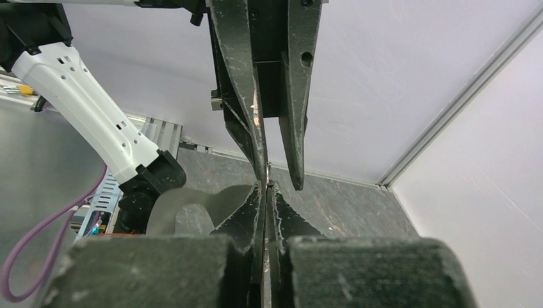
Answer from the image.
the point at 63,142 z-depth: 55cm
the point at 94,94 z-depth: 37cm
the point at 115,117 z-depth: 39cm
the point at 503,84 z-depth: 70cm
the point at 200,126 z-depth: 75cm
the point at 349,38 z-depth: 64cm
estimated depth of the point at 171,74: 65cm
